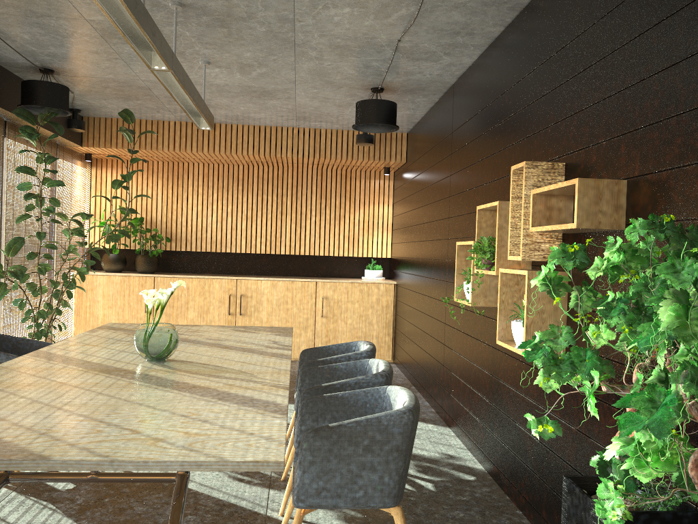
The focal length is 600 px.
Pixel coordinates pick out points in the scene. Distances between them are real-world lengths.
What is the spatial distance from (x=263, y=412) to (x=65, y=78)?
532 cm

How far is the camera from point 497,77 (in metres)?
4.84

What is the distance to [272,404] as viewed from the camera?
3.03 m

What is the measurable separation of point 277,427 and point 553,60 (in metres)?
2.78

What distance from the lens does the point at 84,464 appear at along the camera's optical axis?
216 cm

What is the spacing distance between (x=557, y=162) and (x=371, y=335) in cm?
622

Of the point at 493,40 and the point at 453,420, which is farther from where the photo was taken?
the point at 453,420

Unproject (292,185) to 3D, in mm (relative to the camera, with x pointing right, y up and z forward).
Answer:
(-953, 1272, 10118)

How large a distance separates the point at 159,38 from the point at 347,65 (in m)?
2.44

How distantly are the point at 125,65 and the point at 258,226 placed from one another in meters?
4.14

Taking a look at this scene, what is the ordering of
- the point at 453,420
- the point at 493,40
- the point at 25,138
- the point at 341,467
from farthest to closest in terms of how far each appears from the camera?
the point at 25,138 > the point at 453,420 > the point at 493,40 > the point at 341,467

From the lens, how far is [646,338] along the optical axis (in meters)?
1.58

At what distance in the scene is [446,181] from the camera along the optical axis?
6.42 metres

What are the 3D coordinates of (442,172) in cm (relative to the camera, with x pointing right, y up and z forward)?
(103, 97, 662)

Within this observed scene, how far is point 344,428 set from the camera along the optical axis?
297 cm

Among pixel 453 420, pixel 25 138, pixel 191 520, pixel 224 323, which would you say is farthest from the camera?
pixel 224 323

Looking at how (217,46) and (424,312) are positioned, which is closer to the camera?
(217,46)

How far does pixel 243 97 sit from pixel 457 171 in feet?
9.26

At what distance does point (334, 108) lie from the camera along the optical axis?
7568mm

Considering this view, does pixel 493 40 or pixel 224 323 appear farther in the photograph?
pixel 224 323

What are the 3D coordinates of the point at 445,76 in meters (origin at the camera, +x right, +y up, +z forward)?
(0.97, 1.85, 6.06)

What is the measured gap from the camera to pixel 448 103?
645cm

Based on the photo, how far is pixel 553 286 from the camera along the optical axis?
7.34 feet
